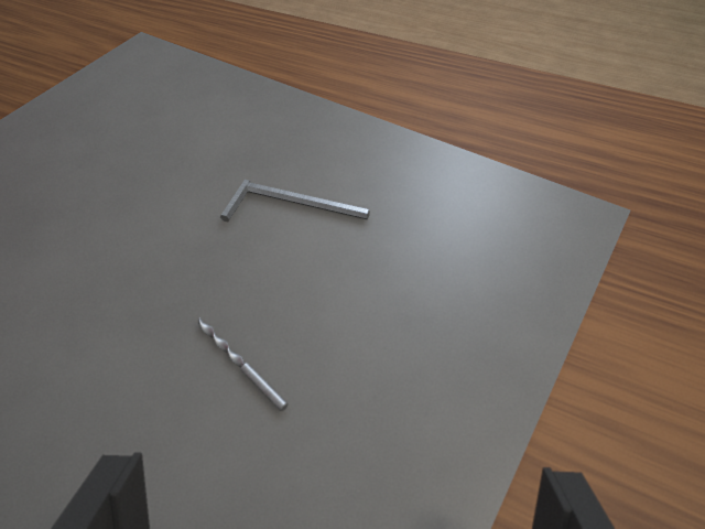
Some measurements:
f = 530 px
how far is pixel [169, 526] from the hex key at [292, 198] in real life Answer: 15.3 centimeters
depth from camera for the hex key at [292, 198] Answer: 26.6 centimeters
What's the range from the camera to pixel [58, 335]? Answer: 22.6 centimeters
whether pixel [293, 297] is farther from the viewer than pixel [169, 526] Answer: Yes
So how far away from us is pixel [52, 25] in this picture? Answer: 39.0 centimeters
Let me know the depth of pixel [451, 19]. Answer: 197.7 centimeters
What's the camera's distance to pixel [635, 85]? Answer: 168.8 centimeters
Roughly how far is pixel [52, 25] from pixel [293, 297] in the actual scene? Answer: 31.5 centimeters
